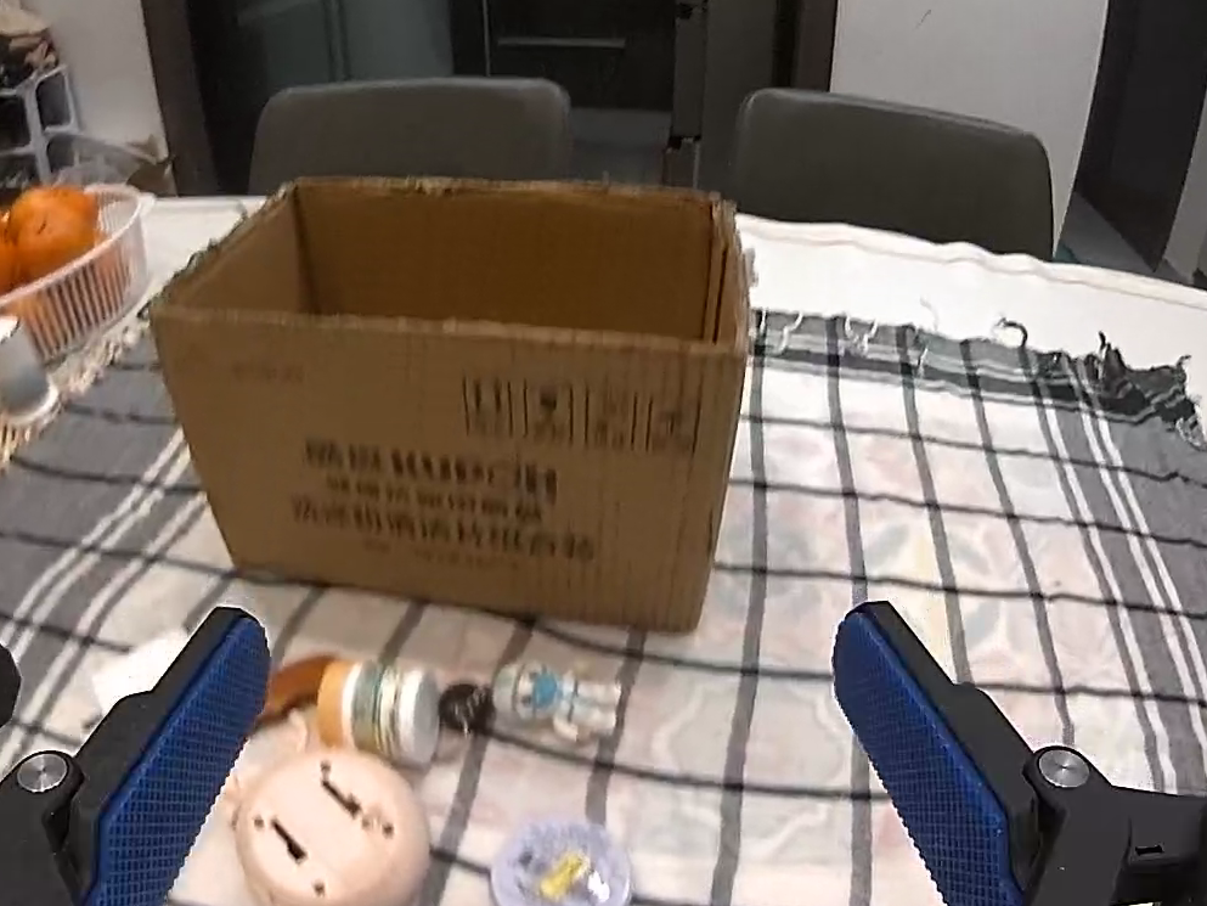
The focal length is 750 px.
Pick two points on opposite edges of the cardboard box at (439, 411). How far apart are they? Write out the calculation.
Real size ≈ 20.4 cm
Opposite edges: (416, 596), (469, 183)
Size in pixels = √((469 − 416)² + (596 − 183)²) = 416 px
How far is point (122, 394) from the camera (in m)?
0.484
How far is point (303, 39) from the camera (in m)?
1.574
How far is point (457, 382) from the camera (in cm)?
25.6
